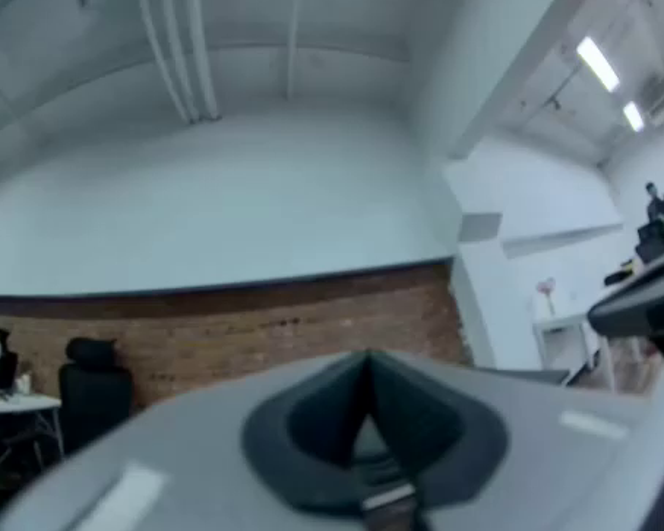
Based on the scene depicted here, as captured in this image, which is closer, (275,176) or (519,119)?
(275,176)

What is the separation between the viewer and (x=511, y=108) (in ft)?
5.728

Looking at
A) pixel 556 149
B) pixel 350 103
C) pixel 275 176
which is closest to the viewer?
pixel 275 176

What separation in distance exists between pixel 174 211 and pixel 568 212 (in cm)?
374.6

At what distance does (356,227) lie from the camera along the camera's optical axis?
1301mm

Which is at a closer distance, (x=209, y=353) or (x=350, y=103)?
(x=209, y=353)

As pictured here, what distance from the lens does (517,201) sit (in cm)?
157.7

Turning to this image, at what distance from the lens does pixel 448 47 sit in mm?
1006

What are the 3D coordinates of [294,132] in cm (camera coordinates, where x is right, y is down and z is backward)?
(-31.3, -101.7, -152.2)

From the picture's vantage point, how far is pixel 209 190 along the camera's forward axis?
127.7cm

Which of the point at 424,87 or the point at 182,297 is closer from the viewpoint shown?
the point at 182,297

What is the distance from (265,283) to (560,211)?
3021 mm

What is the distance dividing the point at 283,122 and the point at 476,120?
1.447m

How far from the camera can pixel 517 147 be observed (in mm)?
1938

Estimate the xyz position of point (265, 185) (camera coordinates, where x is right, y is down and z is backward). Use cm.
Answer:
(-43.3, -50.3, -133.3)

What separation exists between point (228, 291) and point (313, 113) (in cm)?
155.0

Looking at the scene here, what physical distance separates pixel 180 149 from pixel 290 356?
1599 mm

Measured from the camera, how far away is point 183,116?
1364 millimetres

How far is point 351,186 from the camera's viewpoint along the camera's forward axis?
1402mm

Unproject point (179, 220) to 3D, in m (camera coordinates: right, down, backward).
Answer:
(-0.922, -0.250, -1.193)

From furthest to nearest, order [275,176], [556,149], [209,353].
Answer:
[556,149]
[275,176]
[209,353]

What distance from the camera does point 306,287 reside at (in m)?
1.289

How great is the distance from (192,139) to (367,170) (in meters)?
1.358
